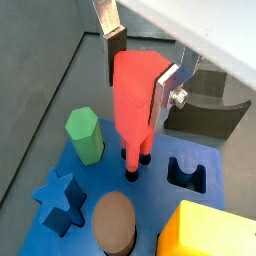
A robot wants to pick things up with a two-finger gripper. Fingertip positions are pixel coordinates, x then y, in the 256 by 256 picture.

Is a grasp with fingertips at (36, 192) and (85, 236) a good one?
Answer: Yes

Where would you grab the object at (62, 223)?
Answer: [[41, 240], [82, 175]]

